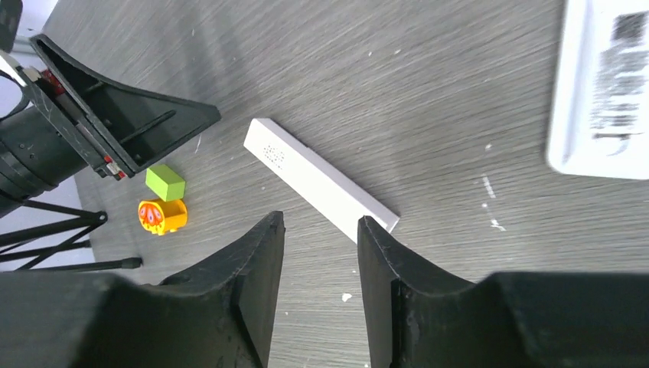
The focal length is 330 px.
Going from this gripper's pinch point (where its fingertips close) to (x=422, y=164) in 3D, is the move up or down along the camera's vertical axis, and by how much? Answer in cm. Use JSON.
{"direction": "up", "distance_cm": 3.2}

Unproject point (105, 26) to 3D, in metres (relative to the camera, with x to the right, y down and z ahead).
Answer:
(-0.322, -0.232, 0.479)

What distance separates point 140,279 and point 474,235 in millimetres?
522

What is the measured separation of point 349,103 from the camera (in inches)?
10.35

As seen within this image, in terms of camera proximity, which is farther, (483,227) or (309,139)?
(309,139)

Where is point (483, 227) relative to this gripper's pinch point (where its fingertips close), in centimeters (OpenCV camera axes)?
(10.7, 1.1, 6.8)

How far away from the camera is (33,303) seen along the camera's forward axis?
0.108ft

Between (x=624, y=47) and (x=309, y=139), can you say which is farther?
(x=309, y=139)

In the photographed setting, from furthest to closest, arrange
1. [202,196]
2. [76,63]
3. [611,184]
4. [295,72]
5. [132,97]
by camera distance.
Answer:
[202,196]
[295,72]
[132,97]
[76,63]
[611,184]

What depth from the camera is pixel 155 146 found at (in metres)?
0.25

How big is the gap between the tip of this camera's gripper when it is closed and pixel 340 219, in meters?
0.11

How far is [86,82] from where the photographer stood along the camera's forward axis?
0.22 metres

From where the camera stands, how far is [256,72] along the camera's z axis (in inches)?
12.45

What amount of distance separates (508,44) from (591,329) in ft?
0.68

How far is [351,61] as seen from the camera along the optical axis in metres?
0.26

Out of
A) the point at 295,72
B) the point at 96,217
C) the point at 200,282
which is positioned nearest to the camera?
the point at 200,282

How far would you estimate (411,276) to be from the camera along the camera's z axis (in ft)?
0.26

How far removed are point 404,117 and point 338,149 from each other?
0.06 meters

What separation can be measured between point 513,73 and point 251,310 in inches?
7.80

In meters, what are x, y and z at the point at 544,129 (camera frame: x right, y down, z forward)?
(0.126, -0.032, 0.190)

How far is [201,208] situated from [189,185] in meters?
0.04

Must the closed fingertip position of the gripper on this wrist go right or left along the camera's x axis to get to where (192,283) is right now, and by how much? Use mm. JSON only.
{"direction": "left", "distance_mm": 26}

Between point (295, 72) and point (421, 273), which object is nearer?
point (421, 273)

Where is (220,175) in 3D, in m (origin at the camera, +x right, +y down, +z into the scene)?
(-0.119, -0.010, 0.371)

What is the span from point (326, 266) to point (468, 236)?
0.426 feet

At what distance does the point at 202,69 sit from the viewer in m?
0.36

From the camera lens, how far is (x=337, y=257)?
292 millimetres
